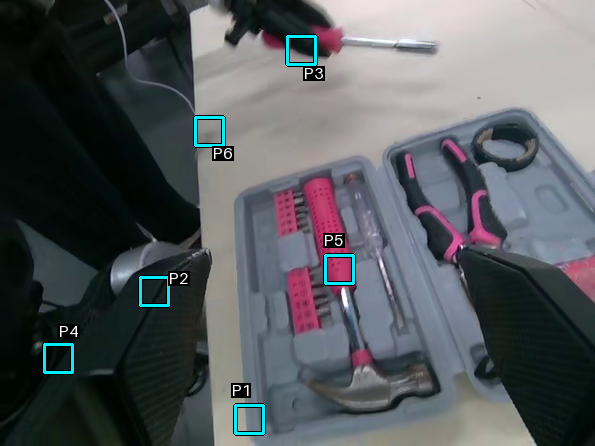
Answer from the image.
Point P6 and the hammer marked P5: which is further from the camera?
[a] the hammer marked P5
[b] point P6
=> [b] point P6
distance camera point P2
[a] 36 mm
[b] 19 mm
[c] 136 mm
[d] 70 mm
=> [d] 70 mm
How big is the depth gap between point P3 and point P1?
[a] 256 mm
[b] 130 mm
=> [b] 130 mm
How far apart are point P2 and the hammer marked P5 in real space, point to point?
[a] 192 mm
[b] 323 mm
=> [a] 192 mm
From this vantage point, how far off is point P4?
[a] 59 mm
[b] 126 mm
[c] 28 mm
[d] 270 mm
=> [d] 270 mm
